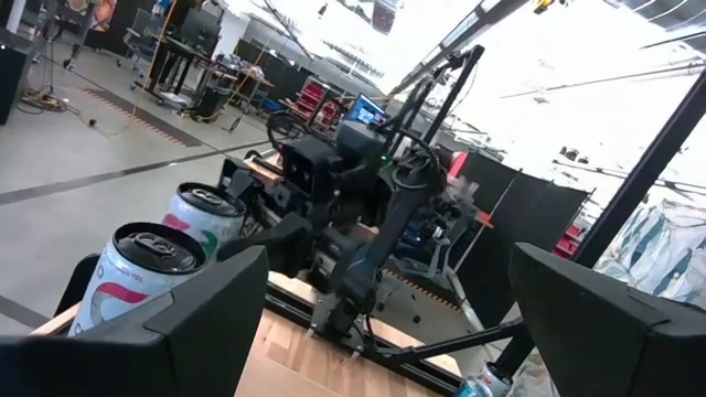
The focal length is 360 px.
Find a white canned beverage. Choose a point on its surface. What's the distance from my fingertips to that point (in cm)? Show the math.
Where the fingertips would meet: at (388, 264), depth ≈ 11.0 cm
White canned beverage: at (204, 213), depth ≈ 26.7 cm
Ahead = object depth − fingertip depth = 26.7 − 11.0 = 15.7 cm
Right of the fingertips ≈ -12.3 cm
Down from the fingertips ≈ -1.0 cm
Straight-line distance = √(ahead² + right² + down²) = √(15.7² + (-12.3)² + (-1.0)²) = 20.0 cm
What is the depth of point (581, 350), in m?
0.077
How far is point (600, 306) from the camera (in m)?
0.071
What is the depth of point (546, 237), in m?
3.442
